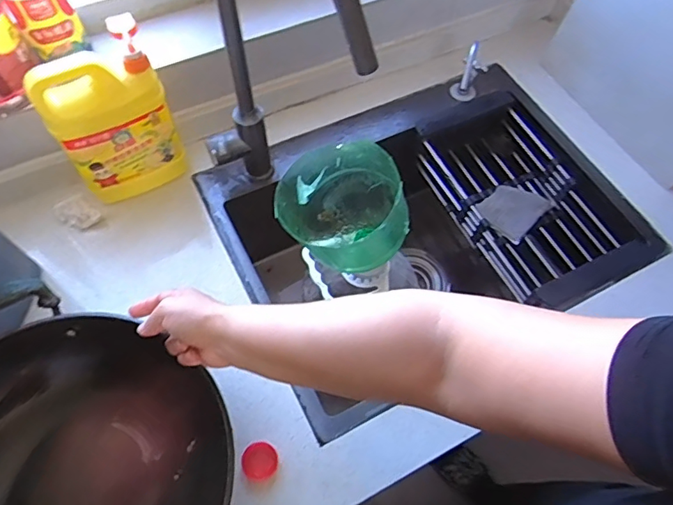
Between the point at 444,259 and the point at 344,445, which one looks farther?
the point at 444,259

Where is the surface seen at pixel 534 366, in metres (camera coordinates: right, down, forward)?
(0.115, 0.066, 0.291)

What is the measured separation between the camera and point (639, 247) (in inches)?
28.97

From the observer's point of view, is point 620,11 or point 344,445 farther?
point 620,11

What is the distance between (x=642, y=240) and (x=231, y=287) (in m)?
0.602

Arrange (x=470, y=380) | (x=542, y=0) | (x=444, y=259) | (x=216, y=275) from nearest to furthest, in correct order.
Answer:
(x=470, y=380) < (x=216, y=275) < (x=542, y=0) < (x=444, y=259)

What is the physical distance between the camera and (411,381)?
355mm

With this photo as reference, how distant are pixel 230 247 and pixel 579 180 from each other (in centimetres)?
55.9

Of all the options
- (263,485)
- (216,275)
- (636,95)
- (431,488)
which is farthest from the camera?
(431,488)

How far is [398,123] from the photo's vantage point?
33.26 inches

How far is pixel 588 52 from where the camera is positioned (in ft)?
2.609

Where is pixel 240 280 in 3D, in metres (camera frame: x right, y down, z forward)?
(-0.133, 0.039, 0.693)

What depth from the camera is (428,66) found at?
885 mm

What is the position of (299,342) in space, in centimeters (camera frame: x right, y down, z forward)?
(-2.9, 7.1, 39.0)

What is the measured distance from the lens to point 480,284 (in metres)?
1.123

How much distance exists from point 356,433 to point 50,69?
0.551m

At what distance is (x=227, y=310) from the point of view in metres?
0.452

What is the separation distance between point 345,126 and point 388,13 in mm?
212

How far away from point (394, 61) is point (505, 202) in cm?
31.1

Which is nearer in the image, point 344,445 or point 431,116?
point 344,445

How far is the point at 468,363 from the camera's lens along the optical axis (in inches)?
12.75

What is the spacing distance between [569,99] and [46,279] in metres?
0.857

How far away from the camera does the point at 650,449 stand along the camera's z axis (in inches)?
9.47
